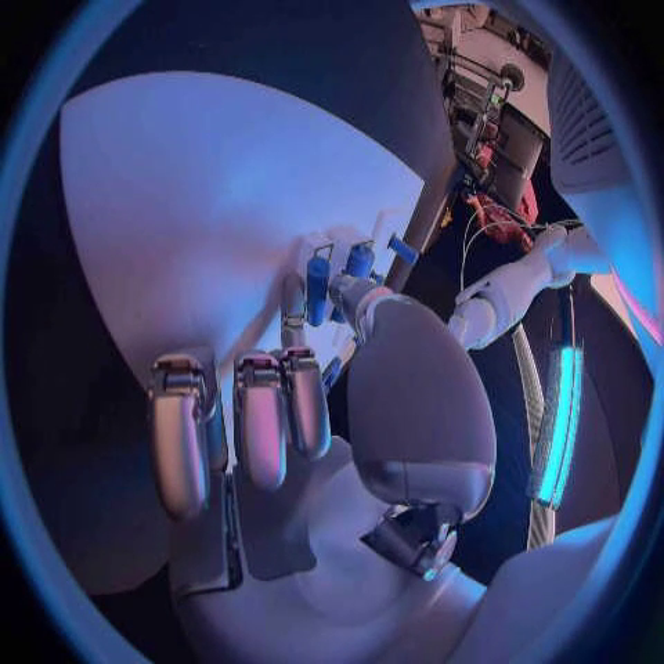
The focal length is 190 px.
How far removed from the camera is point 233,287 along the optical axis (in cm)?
9.2

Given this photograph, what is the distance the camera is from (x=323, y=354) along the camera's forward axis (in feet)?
0.898

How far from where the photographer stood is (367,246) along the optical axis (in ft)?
0.496

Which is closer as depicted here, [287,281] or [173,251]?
[173,251]

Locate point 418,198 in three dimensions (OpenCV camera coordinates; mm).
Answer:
(160, -187, 271)

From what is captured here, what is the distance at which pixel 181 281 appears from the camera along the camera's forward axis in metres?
0.066

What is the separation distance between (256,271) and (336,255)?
59 mm

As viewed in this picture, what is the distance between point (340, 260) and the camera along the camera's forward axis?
136mm

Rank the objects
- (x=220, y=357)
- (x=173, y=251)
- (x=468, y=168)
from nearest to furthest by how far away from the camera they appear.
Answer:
(x=173, y=251) < (x=220, y=357) < (x=468, y=168)

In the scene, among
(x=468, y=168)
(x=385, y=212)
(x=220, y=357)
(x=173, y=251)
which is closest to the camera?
(x=173, y=251)

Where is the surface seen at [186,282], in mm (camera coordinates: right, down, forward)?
(-63, -17, 68)

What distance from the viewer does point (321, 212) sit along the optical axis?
0.115 m

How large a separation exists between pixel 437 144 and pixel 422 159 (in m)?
0.080

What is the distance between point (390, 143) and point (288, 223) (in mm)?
120

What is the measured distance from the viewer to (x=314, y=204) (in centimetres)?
10.7

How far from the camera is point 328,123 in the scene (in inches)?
3.09

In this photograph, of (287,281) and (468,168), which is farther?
(468,168)

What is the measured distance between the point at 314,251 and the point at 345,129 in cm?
6.7

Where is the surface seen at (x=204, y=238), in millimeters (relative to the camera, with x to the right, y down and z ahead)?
(-53, -32, 66)

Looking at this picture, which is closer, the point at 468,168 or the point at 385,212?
the point at 385,212

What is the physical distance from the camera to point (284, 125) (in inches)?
2.50

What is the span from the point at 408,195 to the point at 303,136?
213 millimetres

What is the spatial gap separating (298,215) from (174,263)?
70 millimetres
